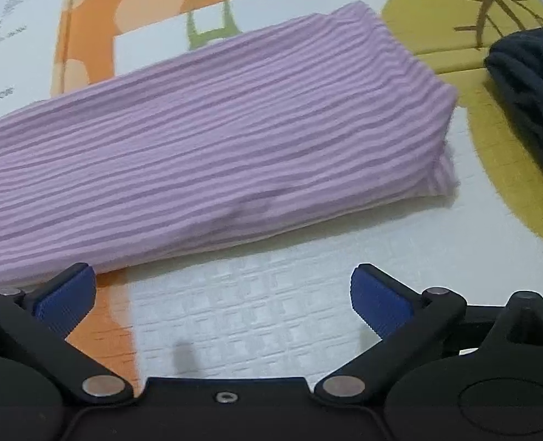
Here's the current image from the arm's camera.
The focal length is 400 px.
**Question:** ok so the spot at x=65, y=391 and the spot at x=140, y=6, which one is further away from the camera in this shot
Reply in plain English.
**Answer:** The spot at x=140, y=6 sits farther back.

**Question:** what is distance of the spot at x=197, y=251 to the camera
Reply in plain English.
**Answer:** 24.2 cm.

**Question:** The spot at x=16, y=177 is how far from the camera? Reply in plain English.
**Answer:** Depth: 27.0 cm.

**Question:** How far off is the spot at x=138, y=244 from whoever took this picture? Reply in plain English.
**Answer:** Close to 23.1 cm.

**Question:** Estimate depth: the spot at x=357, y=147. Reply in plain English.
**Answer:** Looks like 22.9 cm.

